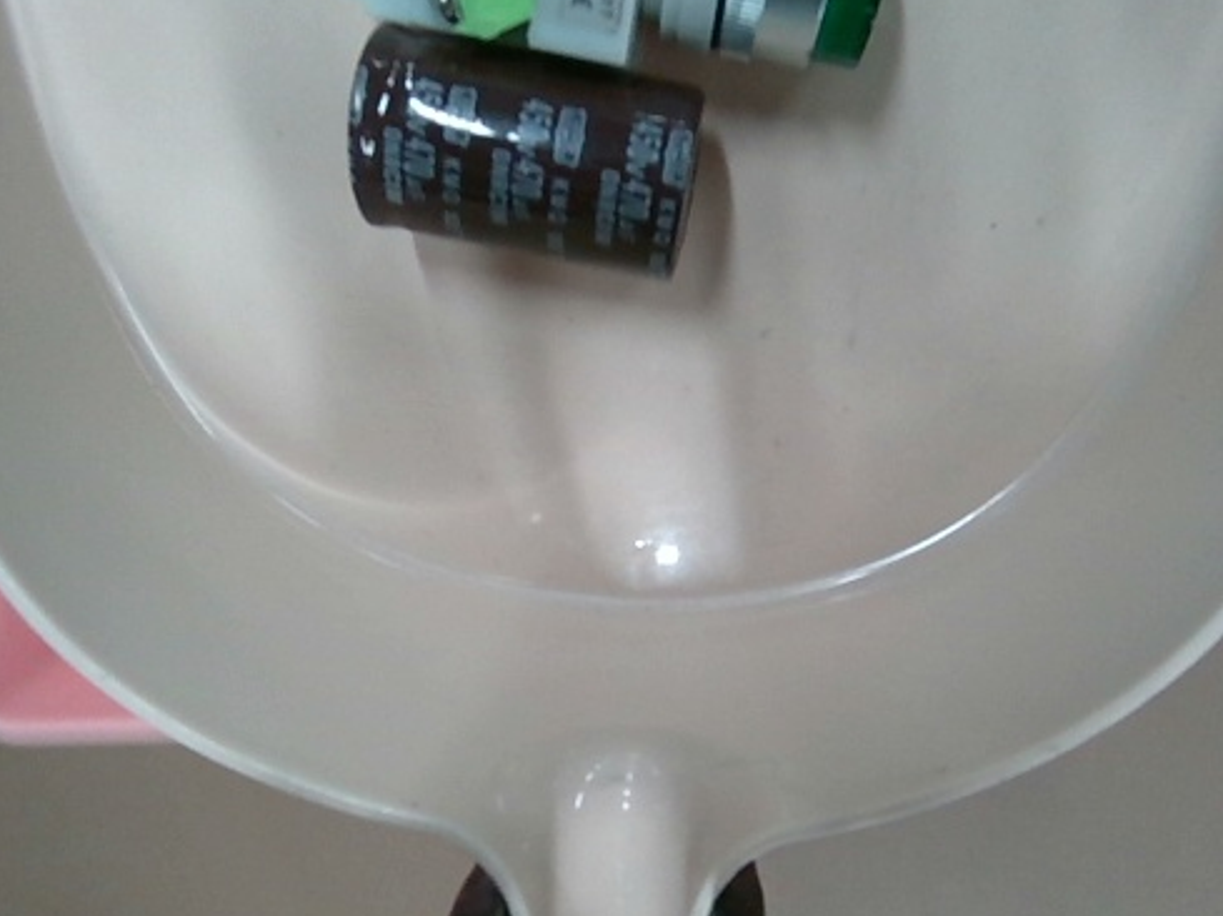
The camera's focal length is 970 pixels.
What's the grasp width for the brown capacitor in centimeters? Leave out the unit.
=> 2.9
What's the end-to-end length of the brown capacitor in centimeters? Leave out the unit.
=> 5.5
What depth would a depth sensor at the camera report for the brown capacitor in centimeters? Leave out the unit.
=> 15.5
